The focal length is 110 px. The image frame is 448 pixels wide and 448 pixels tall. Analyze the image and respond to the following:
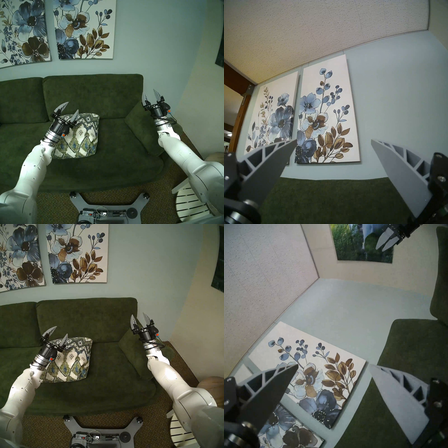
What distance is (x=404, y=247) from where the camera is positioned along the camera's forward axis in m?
1.03

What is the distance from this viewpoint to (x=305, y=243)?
61.11 inches

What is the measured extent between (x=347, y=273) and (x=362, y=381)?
62.88 inches

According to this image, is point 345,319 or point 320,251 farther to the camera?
point 320,251

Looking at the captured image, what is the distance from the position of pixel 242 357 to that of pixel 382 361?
166.0cm

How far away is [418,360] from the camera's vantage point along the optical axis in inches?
19.34

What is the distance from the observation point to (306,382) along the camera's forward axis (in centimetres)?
93.0

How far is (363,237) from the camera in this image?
1.16 meters

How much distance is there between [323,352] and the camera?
1.07m

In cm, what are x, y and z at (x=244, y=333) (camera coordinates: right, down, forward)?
(-116.6, -3.5, 124.6)

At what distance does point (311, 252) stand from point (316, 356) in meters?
1.75

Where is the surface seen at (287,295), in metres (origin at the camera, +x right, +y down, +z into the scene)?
(-0.748, -0.630, 1.638)

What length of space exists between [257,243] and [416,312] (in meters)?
2.05

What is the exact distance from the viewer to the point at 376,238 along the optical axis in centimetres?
110.7

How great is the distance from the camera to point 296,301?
173.5cm

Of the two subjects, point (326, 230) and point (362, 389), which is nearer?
point (362, 389)

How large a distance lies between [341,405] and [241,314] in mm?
1464

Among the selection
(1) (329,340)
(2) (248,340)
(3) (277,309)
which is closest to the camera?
(1) (329,340)

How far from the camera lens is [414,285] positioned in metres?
1.30

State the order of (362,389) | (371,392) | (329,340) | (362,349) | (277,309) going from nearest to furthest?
1. (371,392)
2. (362,389)
3. (362,349)
4. (329,340)
5. (277,309)

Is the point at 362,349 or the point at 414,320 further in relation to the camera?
the point at 362,349

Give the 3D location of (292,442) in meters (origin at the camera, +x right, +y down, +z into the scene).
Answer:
(-0.322, 0.812, 0.666)

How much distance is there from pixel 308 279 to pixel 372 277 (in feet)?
3.57
